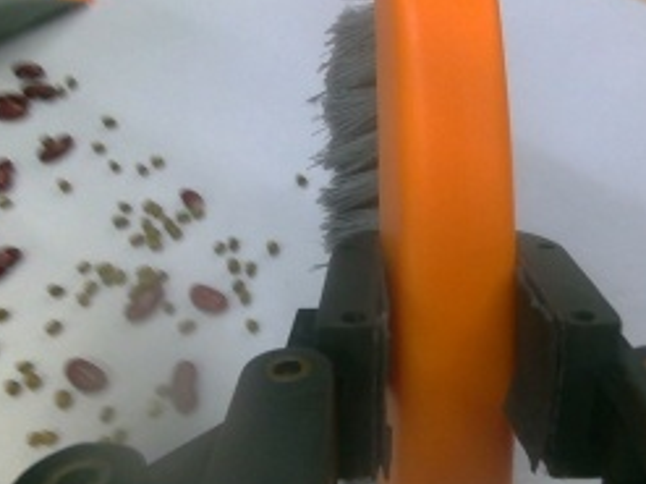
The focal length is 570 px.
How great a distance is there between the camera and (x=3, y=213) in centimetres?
25.1

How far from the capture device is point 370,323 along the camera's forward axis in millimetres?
74

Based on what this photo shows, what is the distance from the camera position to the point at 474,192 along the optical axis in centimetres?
8.2

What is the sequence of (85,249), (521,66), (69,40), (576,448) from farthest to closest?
1. (69,40)
2. (521,66)
3. (85,249)
4. (576,448)

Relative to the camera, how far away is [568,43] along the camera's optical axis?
11.15 inches

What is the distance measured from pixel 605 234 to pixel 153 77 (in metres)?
0.223

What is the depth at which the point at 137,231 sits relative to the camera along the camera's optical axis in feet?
0.789

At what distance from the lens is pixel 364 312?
77 mm

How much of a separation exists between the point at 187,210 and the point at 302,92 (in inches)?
3.20

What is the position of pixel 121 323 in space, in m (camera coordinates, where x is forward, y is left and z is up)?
(0.219, 0.073, -0.030)

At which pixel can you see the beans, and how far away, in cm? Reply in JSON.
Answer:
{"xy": [6, 247], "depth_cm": 24.0}

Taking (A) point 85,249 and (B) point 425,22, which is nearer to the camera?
(B) point 425,22

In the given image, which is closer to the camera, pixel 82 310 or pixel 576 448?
pixel 576 448

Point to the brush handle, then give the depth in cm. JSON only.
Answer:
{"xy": [445, 194], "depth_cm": 8.2}

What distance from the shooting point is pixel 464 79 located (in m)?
0.084

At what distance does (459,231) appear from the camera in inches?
3.26

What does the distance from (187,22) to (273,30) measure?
0.152ft

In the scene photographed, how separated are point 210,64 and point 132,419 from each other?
0.574 ft

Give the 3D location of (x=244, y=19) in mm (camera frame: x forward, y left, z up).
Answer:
(309, 40, 118)
